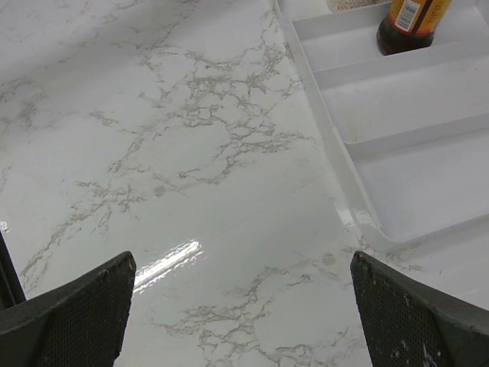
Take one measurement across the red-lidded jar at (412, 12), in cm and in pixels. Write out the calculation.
True span ≈ 5.4 cm
Edge pixels: (393, 2), (436, 25)
Apparent span = √((436 − 393)² + (25 − 2)²) = 49 px
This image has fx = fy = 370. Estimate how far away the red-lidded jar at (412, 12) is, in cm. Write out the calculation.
Depth = focal length × true span / apparent span = 370 × 5.4 / 49 = 40.8 cm
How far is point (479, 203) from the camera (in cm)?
39.1
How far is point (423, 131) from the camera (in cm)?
39.2
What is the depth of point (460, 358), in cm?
7.4
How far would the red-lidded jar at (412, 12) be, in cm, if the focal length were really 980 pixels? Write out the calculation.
Depth = focal length × true span / apparent span = 980 × 5.4 / 49 = 108.0 cm
